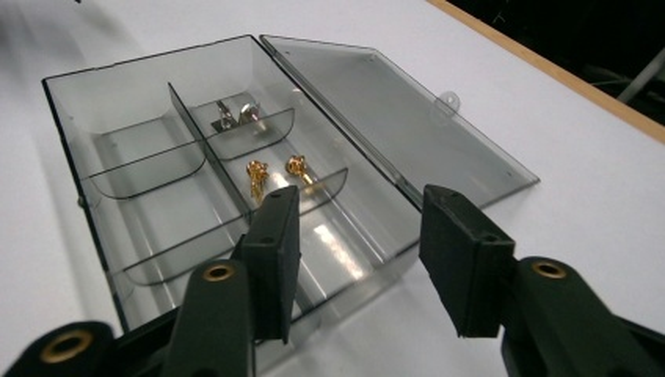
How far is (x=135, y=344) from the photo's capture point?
61 mm

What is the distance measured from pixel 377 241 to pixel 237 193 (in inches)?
3.18

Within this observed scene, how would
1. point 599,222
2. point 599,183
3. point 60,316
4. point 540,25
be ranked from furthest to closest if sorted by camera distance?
point 540,25, point 599,183, point 599,222, point 60,316

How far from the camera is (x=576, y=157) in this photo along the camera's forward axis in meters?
0.260

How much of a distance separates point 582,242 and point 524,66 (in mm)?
203

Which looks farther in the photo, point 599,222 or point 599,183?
point 599,183

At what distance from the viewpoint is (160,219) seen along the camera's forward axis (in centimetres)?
18.7

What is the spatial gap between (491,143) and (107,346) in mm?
266

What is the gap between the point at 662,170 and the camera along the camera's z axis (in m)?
0.262

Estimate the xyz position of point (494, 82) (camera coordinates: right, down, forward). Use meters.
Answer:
(0.151, -0.098, 0.314)

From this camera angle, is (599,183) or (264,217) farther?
(599,183)

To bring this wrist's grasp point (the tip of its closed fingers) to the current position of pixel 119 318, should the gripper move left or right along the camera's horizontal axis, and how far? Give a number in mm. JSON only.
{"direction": "left", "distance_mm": 67}

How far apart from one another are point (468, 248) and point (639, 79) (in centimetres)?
169.1

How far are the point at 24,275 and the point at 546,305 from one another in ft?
0.695

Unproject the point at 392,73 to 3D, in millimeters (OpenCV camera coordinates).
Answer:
(54, -103, 305)

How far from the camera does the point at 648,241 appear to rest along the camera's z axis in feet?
0.713

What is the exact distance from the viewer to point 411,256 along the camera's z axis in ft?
0.507

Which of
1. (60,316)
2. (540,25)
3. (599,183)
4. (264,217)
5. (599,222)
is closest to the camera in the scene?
(264,217)

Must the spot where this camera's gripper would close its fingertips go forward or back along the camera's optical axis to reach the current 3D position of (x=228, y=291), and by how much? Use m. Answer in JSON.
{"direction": "back", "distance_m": 0.049}

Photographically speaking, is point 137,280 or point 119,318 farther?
point 137,280

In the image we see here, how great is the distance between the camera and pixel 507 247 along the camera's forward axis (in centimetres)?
6.9

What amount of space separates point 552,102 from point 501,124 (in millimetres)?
72

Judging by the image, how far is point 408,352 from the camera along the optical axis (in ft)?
0.522

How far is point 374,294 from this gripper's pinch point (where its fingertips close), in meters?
0.077

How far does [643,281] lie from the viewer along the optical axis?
198mm

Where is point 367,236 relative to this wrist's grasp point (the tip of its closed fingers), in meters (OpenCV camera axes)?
(0.011, 0.021, 0.081)

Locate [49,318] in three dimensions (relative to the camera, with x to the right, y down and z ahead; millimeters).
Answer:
(-126, 58, 151)
